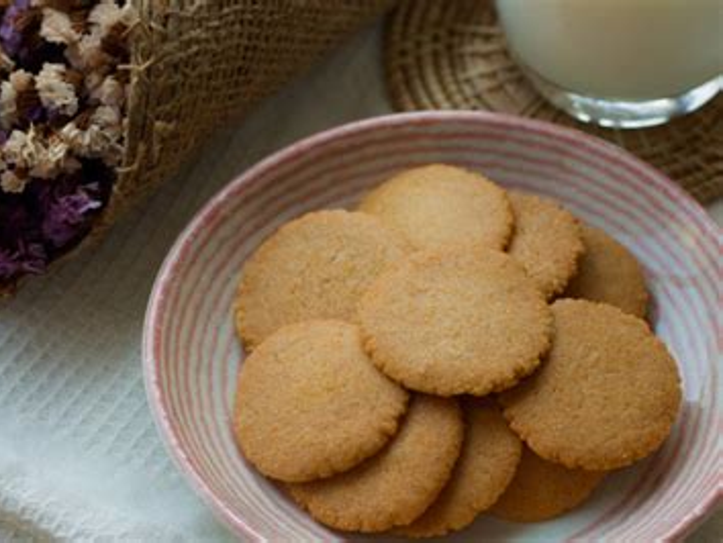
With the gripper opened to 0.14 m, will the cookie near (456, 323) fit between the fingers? yes
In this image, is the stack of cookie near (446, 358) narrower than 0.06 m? no
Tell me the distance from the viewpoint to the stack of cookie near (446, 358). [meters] 0.674 m
